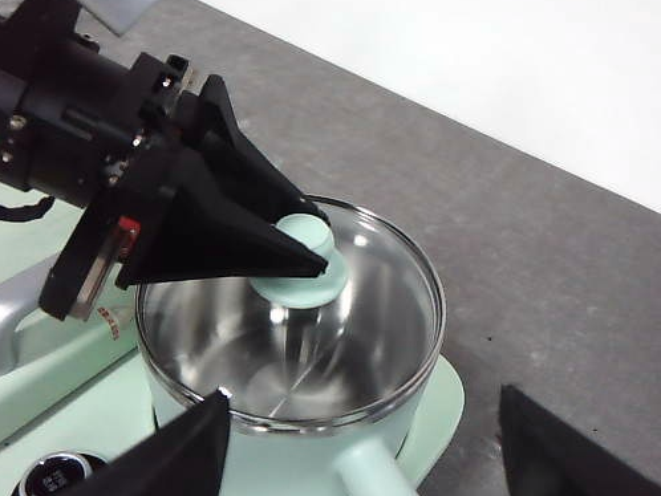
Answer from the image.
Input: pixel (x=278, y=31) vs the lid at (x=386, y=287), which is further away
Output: pixel (x=278, y=31)
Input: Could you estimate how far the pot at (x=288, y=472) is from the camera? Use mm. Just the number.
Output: 278
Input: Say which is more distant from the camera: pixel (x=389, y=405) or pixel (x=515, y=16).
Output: pixel (x=515, y=16)
